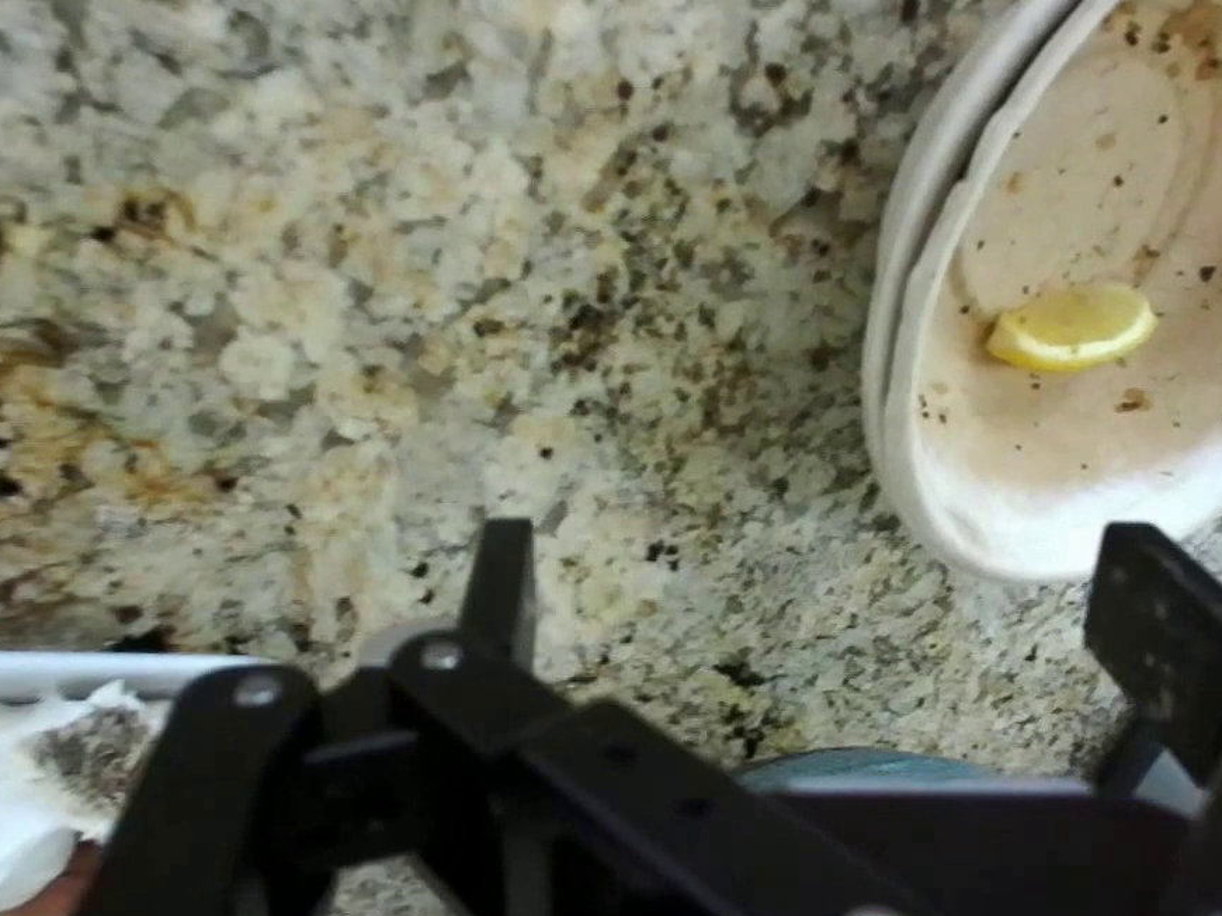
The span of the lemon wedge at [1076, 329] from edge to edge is one inch.
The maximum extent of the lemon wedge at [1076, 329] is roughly two inches.
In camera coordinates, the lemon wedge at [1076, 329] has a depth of thirteen inches.
